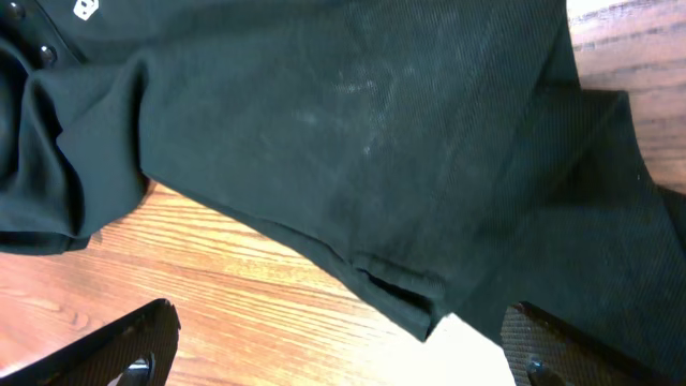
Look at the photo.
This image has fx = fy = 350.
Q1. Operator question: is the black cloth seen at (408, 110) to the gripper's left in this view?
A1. no

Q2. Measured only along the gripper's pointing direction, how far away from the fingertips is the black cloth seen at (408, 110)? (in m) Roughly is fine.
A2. 0.06 meters

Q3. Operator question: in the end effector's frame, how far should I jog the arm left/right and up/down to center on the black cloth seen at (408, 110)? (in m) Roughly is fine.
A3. right by 0.03 meters, up by 0.04 meters

